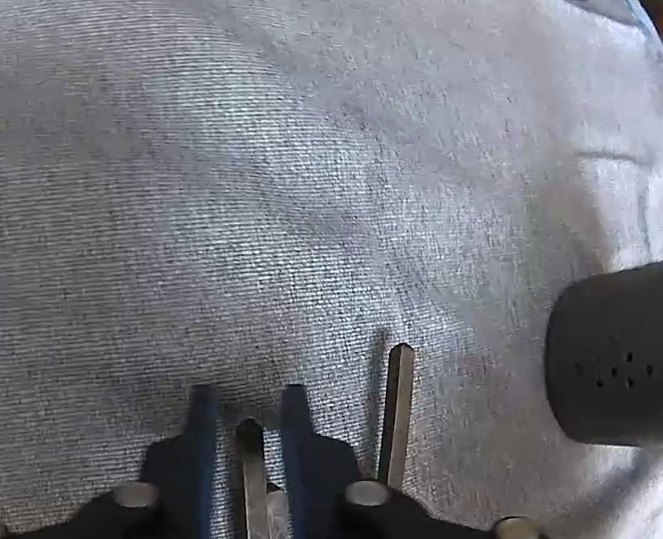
**Question:** Please tell me the depth of the surface at (x=463, y=155) as seen from the camera.
**Answer:** 186 mm

**Question:** Estimate the true distance between the surface at (x=561, y=282) and the surface at (x=2, y=82).
**Answer:** 224 mm

**Question:** Okay, the surface at (x=143, y=279) versus the surface at (x=607, y=264): which one's closer to the camera?
**Answer:** the surface at (x=143, y=279)

**Question:** Range to the surface at (x=218, y=183)?
**Answer:** 135 mm

**Question:** In this picture, how far from the camera is the surface at (x=332, y=478)?
**Answer:** 90 mm

